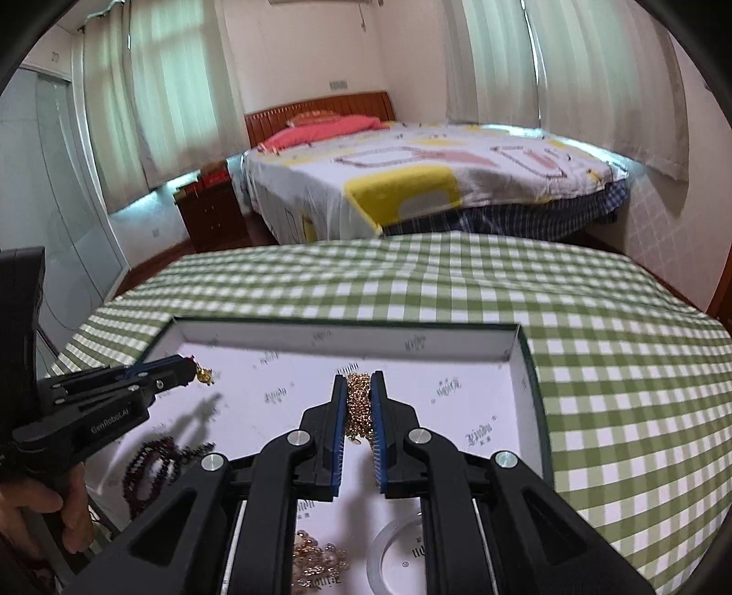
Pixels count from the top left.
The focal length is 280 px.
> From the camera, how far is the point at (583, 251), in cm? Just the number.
32.6
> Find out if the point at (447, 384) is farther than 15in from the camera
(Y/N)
N
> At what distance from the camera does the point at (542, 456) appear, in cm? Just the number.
10.9
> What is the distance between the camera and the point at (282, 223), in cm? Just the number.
94.7
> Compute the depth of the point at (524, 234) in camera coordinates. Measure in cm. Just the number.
61.8
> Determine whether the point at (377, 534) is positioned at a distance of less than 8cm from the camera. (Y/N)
N
